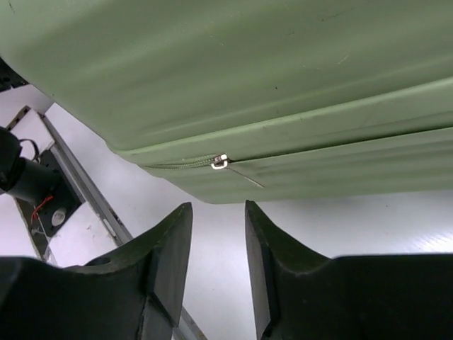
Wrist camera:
Q: Turn the image a quarter turn counterclockwise. Which of the luggage at pixel 202,77 or the zipper at pixel 221,162 would then be further right?
A: the zipper
Q: If the zipper at pixel 221,162 and the luggage at pixel 202,77 were lined up directly in front of the lens without changing how far each is from it, which would be at least partly hidden, the luggage at pixel 202,77 or the zipper at pixel 221,162?
A: the zipper
